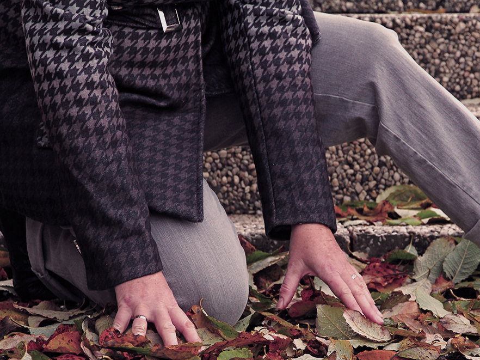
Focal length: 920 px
Need depth of the grey trousers from the camera. 4.7 feet
Is the camera more than 2 feet away from the surface at column 189, row 263? True or false? True
What distance is the surface at column 374, row 183 from the camera at? 6.2 feet
